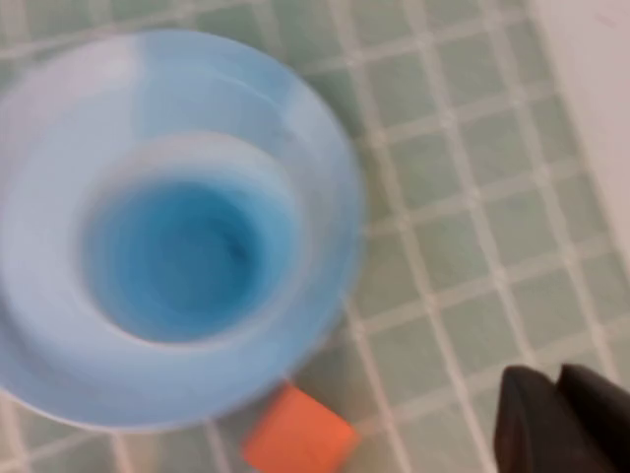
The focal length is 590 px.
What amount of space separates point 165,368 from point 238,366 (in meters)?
0.034

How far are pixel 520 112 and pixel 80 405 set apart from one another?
0.271 metres

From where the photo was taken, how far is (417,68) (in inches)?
12.88

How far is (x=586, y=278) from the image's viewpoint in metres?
0.319

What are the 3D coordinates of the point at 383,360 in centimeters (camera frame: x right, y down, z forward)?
(3.8, 5.9, 30.0)

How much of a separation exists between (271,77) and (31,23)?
12.1 centimetres

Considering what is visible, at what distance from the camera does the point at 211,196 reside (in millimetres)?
304

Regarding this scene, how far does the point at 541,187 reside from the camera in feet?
1.066

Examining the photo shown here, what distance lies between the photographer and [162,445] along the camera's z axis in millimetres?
280

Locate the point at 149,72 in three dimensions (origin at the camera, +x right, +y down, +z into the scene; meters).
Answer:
(-0.079, -0.085, 0.298)

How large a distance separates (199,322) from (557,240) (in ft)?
0.635

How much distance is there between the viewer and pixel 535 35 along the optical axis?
0.340 m

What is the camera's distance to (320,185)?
1.008 ft

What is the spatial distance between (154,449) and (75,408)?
0.133 ft

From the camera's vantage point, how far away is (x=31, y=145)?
29.1 cm

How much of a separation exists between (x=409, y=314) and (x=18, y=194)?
20.2 centimetres

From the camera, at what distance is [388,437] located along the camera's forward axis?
0.295m

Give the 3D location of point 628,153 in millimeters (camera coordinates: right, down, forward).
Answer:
(173, -49, 323)
